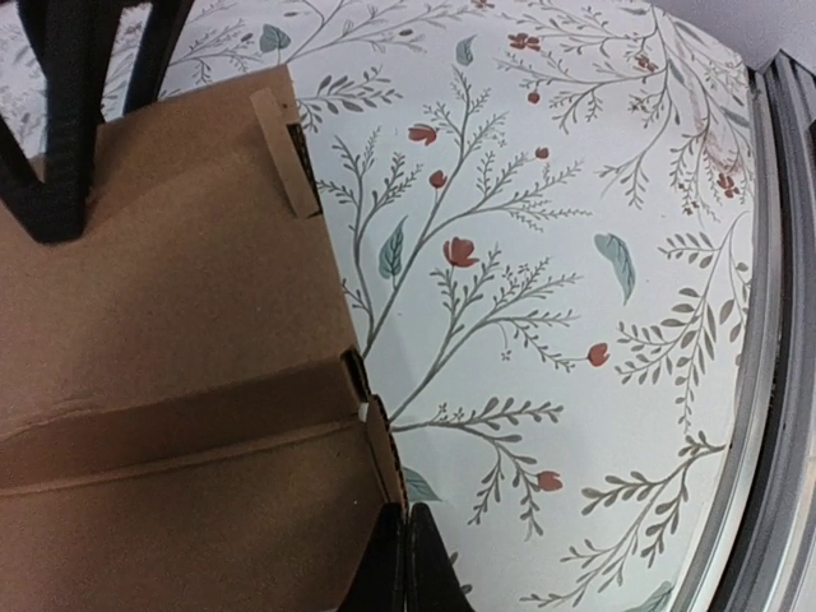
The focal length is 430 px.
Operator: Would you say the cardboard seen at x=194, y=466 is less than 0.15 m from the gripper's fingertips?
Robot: yes
